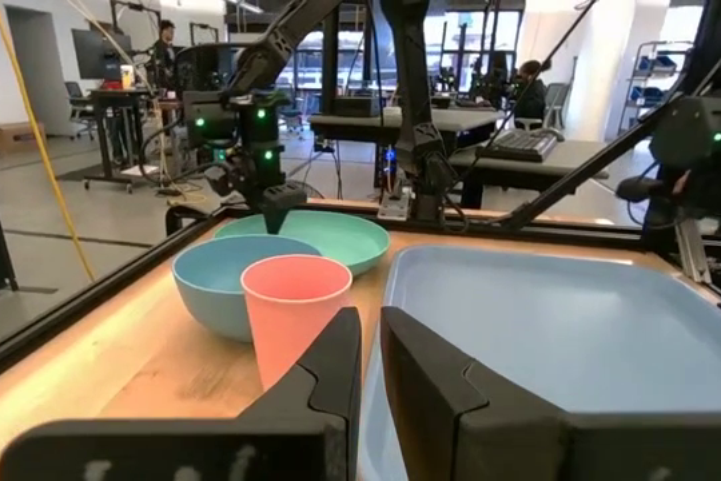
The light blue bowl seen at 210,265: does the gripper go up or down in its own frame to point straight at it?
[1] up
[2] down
[2]
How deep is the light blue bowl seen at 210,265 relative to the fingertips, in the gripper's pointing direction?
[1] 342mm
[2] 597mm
[1]
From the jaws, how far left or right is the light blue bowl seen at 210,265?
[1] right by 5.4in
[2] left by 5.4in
[2]
